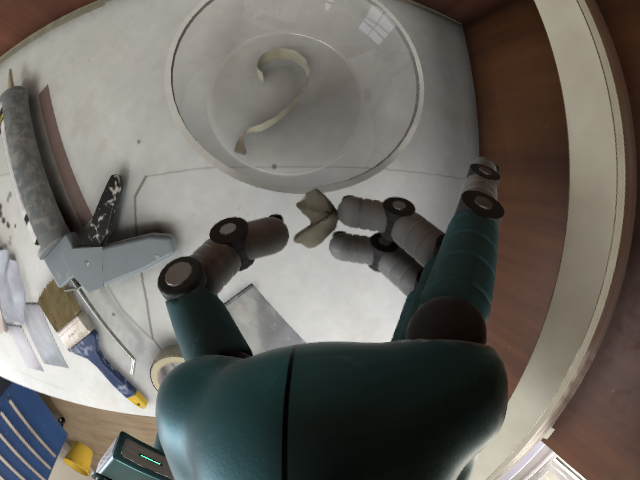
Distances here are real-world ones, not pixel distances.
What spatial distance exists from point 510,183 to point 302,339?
356mm

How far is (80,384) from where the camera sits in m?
0.223

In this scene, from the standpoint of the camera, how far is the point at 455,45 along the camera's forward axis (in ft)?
0.883

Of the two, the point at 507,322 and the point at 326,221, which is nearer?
the point at 326,221

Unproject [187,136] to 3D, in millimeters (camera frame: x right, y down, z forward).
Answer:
(-90, -70, 142)

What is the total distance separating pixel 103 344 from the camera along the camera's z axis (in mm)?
229

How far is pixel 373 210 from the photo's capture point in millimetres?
113

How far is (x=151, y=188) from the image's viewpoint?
0.218 m

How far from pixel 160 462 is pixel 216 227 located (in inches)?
22.84

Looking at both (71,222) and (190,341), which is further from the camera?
(71,222)

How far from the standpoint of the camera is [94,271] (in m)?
0.185

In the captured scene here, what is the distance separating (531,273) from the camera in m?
0.244

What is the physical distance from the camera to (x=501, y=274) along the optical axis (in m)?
0.297

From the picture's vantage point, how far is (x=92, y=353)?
21.2 cm

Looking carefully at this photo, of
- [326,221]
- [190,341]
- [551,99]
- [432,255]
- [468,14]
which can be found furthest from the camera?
[468,14]

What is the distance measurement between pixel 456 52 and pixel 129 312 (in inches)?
23.50

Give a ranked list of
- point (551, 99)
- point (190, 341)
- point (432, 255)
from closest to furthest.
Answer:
point (190, 341), point (432, 255), point (551, 99)

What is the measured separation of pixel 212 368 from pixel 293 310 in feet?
0.827

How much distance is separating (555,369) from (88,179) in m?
0.420

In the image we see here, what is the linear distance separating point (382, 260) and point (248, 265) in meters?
0.069

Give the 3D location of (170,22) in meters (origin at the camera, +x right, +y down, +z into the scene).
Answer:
(-0.177, -0.258, 0.174)

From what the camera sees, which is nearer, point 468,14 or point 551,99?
point 551,99

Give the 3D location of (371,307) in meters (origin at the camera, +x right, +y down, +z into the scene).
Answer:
(0.069, 0.090, 0.317)
